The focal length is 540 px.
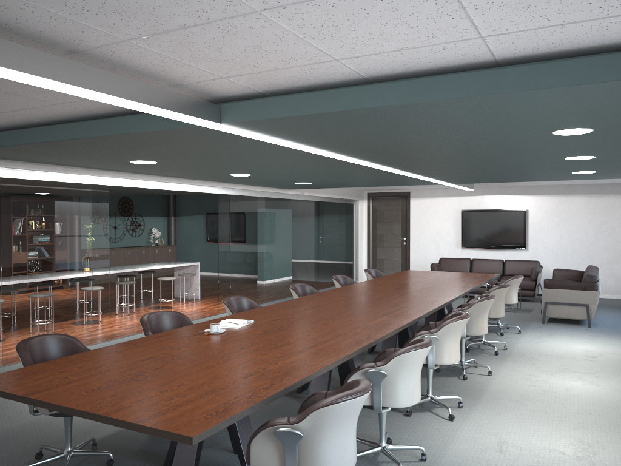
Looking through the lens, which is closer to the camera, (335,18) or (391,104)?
(335,18)

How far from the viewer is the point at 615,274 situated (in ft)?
33.6

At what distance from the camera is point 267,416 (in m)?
4.04

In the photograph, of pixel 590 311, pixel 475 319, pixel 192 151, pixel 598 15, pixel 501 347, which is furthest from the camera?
pixel 590 311

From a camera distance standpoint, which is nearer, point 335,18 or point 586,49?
point 335,18

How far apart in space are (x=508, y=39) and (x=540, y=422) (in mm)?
2917

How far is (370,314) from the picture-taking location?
4401 mm

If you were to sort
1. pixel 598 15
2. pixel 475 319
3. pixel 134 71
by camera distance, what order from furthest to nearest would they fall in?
1. pixel 475 319
2. pixel 134 71
3. pixel 598 15

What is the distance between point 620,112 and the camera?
9.26ft

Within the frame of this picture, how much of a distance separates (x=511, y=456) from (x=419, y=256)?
8.80 meters

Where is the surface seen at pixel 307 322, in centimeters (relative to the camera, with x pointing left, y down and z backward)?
(2, 67, -403)

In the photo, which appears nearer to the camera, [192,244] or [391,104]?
[391,104]

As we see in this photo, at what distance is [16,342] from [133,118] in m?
3.02

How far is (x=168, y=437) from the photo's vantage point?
6.34ft

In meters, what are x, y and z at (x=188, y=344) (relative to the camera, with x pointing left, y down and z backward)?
(0.75, 0.68, -3.31)

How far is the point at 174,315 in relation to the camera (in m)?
4.21

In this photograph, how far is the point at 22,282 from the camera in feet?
17.2

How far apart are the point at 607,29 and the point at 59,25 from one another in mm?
2073

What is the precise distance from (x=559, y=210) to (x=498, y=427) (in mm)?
7950

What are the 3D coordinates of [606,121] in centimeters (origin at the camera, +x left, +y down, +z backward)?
(-168, -64, -306)

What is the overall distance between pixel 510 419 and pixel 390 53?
2.93 metres

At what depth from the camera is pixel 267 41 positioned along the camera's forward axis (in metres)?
2.19

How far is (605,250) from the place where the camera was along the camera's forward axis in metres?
10.3
